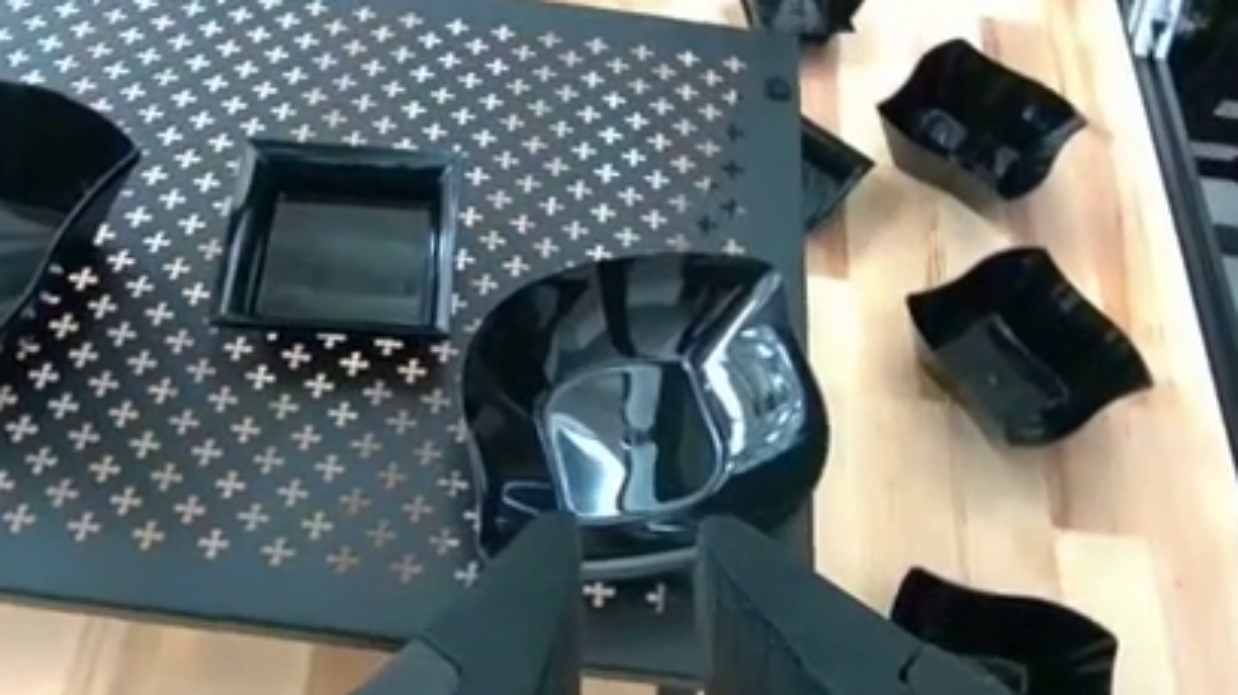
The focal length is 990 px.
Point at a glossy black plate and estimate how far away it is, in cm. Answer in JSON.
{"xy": [641, 399], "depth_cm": 25.4}
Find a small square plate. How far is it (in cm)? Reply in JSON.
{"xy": [347, 207], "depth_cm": 28.5}
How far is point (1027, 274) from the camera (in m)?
0.466
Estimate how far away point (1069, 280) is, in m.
0.462
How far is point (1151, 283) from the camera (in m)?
0.510
